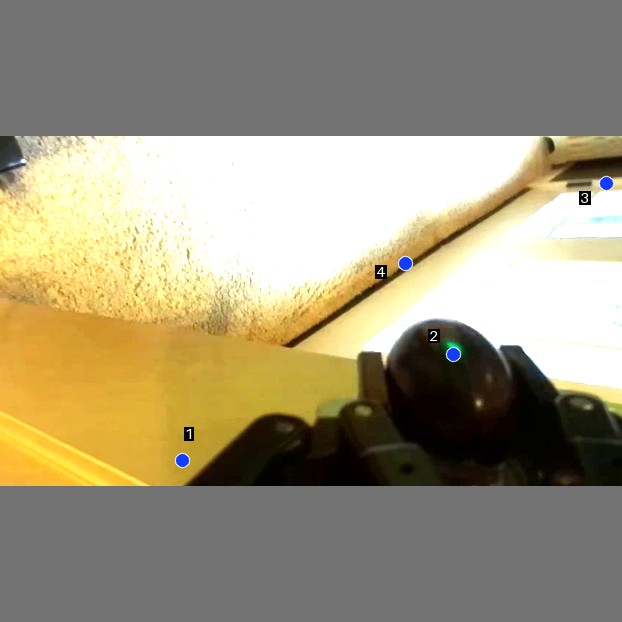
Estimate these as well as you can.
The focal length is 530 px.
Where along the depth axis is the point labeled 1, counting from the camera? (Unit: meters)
about 0.26 meters
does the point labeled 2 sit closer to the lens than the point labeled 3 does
yes
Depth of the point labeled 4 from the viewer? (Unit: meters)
about 1.75 meters
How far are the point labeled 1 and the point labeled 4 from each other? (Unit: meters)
about 1.55 meters
